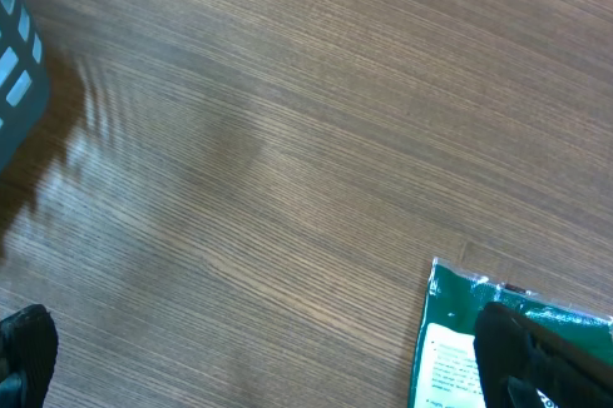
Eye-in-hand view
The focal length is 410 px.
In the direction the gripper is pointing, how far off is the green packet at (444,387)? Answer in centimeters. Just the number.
10.3
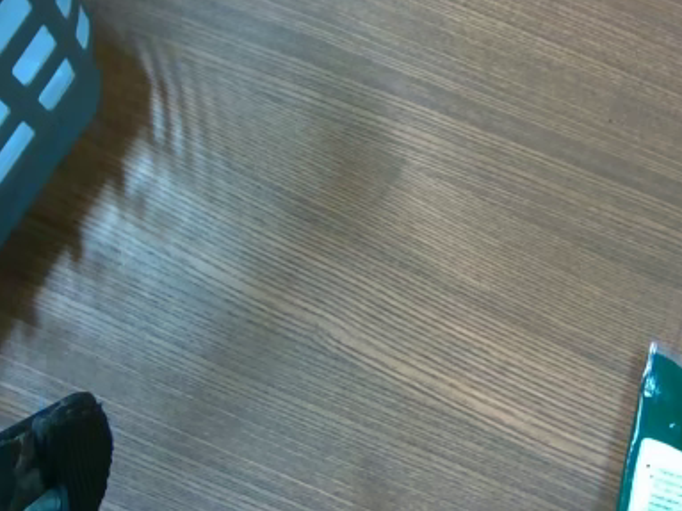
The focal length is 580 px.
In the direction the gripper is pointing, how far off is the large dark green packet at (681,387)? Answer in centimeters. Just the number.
14.1
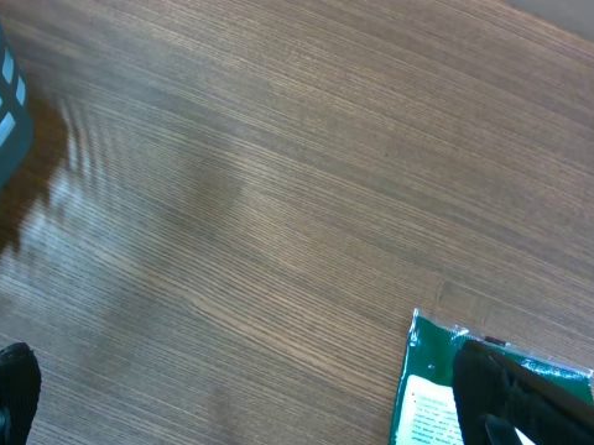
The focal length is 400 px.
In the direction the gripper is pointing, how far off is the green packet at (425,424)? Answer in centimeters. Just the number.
10.4
